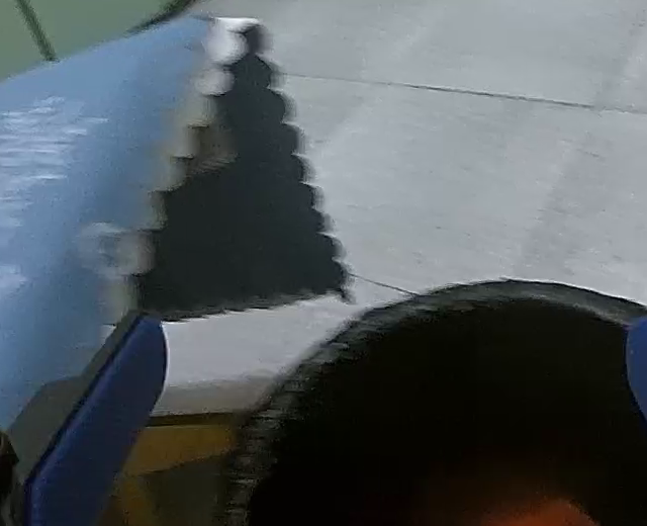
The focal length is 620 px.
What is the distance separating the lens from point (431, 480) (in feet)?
1.776

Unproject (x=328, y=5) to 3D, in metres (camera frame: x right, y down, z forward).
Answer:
(0.003, -0.744, 1.698)

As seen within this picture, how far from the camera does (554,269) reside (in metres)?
0.803

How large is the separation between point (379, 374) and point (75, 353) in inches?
10.29

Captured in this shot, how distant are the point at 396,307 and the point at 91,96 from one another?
0.273 metres

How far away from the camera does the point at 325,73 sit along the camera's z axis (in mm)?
1406

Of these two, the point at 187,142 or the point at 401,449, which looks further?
the point at 401,449

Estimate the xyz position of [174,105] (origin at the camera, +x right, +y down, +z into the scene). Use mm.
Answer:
(-103, -104, 405)

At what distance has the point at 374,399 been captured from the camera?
0.484 m

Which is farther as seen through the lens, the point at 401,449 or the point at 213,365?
the point at 213,365

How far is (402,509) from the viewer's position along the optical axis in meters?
0.536

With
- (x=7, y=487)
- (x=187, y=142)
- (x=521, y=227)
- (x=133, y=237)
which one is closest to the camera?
(x=7, y=487)

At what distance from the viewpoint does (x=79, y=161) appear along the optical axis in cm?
34.3

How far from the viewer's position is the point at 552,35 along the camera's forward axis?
120.4 cm

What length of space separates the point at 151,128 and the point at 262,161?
0.213m

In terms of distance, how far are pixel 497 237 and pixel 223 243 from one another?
0.422 metres

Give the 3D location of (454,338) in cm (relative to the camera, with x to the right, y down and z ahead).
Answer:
(9.8, 5.9, 46.2)

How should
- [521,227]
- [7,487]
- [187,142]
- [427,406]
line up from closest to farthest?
[7,487], [187,142], [427,406], [521,227]

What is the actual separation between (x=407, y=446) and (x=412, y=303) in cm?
13.9

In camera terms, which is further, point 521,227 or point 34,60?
point 34,60

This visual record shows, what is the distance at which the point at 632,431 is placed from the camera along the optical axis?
414 millimetres

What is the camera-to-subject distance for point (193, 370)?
906 mm

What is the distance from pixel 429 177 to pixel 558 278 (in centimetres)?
31.9
